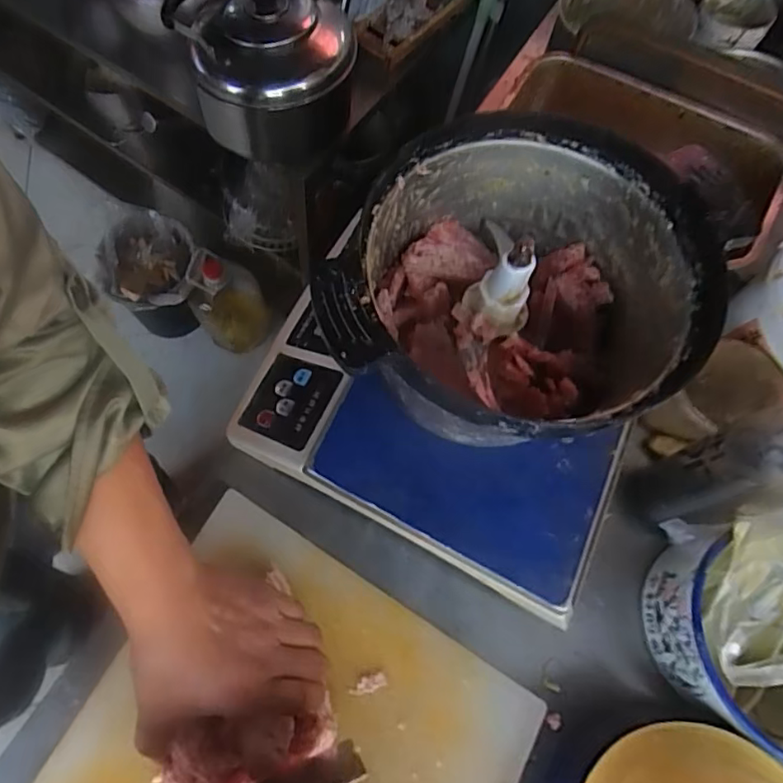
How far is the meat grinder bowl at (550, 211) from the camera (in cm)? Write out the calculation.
Opposite edges: (310, 278), (727, 278)
Real size ~ 30.5 cm
Apparent size = 727 - 310 = 417 px
Focal length ~ 570 px
Depth = focal length * real size / apparent size = 570 * 30.5 / 417 = 41.7 cm
